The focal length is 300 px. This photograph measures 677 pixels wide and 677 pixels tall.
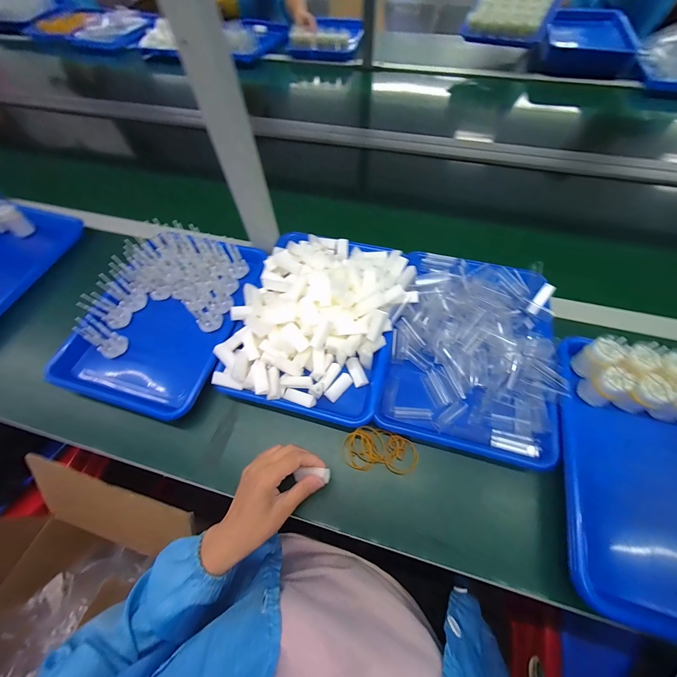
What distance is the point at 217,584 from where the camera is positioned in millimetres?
303

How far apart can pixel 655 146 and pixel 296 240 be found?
69.26 inches

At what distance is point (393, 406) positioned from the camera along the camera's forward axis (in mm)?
431

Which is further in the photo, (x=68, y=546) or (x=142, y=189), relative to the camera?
(x=142, y=189)

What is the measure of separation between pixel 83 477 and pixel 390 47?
2.101m

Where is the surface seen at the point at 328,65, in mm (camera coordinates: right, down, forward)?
(-36, -1002, 1085)

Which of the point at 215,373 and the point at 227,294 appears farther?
the point at 227,294

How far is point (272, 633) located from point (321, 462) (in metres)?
0.151

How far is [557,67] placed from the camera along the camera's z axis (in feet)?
3.208

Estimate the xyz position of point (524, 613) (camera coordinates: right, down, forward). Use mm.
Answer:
(382, 566, 609)

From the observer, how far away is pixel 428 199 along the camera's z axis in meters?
1.124

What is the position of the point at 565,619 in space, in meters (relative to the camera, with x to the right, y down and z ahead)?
(0.378, 0.469, 0.493)

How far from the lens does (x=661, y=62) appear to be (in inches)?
35.69

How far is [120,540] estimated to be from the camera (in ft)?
2.251

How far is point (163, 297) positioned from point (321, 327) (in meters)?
0.319

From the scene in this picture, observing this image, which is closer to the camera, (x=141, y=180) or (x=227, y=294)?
(x=227, y=294)

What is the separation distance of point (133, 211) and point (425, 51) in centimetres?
161.0

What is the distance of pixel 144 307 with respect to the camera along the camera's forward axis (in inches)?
21.15

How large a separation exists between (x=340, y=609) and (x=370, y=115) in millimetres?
1462

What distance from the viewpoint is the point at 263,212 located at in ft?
1.706

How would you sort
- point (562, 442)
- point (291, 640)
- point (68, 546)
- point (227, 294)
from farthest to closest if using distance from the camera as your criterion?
1. point (68, 546)
2. point (227, 294)
3. point (562, 442)
4. point (291, 640)

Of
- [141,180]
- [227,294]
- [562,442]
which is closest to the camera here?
[562,442]

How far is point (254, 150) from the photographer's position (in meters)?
0.438
